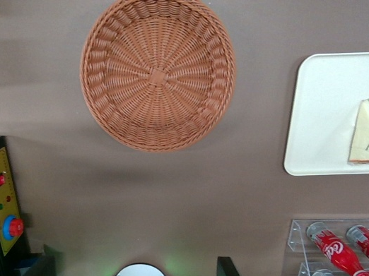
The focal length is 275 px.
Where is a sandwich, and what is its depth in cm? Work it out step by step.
Pixel: (368, 130)
Edges: (365, 99), (365, 162)
Apparent size = 162 − 99 = 63 px
Real size ≈ 13.5 cm
Depth = focal length × real size / apparent size = 275 × 13.5 / 63 = 58.9 cm
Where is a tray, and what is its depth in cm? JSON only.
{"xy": [327, 113], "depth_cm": 59.7}
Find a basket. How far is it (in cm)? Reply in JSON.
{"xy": [158, 74], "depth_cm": 55.5}
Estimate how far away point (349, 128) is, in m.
0.61
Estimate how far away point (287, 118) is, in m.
0.60
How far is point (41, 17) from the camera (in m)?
0.52
